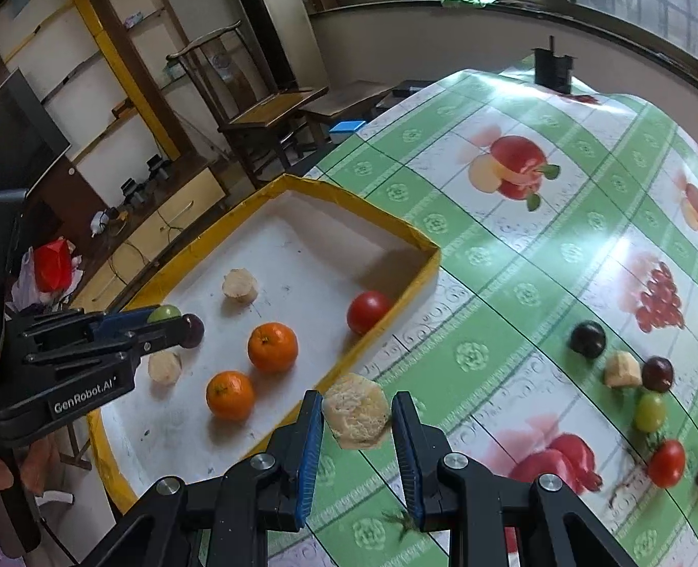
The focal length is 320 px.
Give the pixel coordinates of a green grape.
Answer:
(650, 411)

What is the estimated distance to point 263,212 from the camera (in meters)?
0.310

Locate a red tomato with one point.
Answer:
(667, 462)

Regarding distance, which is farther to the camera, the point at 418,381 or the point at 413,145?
the point at 413,145

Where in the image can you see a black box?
[553,67]

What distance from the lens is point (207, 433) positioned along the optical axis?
0.204 m

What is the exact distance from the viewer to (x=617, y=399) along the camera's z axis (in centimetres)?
14.8

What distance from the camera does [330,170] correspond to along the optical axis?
1.074 feet

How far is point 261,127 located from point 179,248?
33.18 inches

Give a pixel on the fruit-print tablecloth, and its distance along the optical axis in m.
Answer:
(503, 275), 0.230 m

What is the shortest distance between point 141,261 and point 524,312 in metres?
1.799

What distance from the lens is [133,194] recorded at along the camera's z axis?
1.438 metres

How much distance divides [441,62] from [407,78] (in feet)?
0.739

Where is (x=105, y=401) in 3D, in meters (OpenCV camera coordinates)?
(-0.108, 0.048, 0.101)

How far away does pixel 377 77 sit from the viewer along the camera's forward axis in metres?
1.458

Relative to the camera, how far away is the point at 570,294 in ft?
0.670

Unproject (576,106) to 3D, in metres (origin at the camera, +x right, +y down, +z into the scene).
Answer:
(0.268, -0.224, 0.261)

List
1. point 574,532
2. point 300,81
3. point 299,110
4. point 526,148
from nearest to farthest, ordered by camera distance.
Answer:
1. point 574,532
2. point 526,148
3. point 299,110
4. point 300,81

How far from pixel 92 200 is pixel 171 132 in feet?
2.032

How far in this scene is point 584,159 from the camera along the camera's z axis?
0.247 meters

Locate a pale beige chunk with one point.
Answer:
[357, 413]
